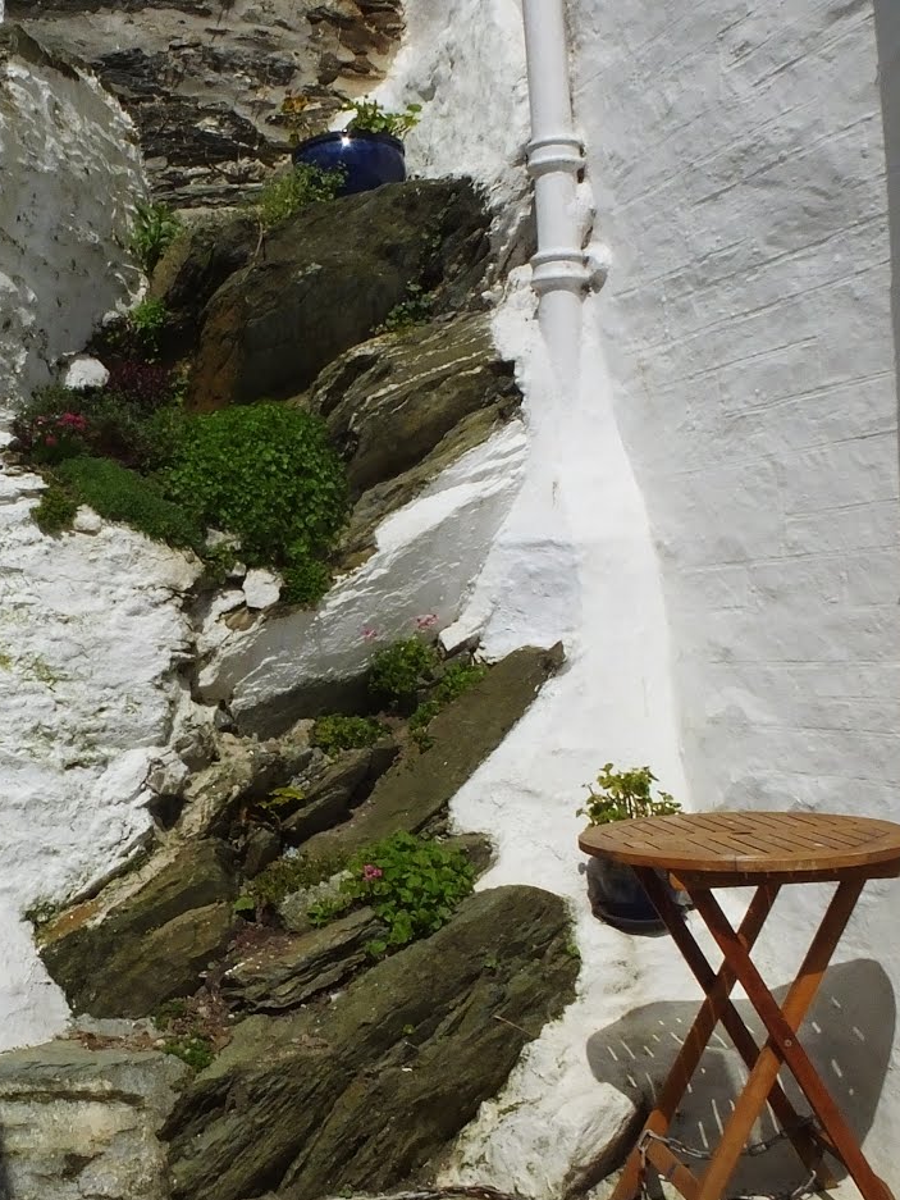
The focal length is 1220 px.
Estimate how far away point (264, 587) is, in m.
6.102
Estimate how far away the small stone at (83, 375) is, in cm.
691.0
